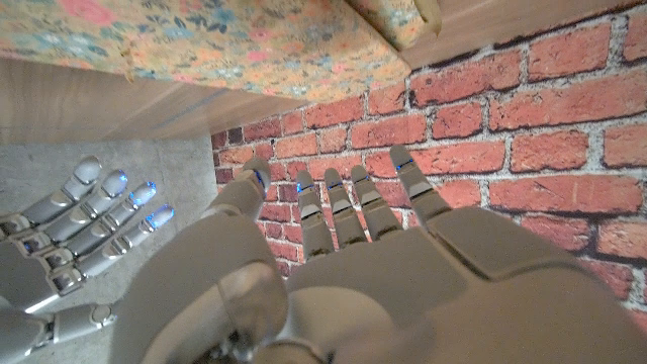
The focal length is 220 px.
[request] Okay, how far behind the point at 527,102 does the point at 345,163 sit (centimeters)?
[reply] 22.1 centimetres
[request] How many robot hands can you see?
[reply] Two
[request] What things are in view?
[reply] I can see two robot hands, a red brick-patterned surface, a floral-patterned material, a wood-look surface and a grey surface.
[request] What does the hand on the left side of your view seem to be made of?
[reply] Shiny silver metal
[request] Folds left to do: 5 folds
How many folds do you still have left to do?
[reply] I have 5 folds left to do.
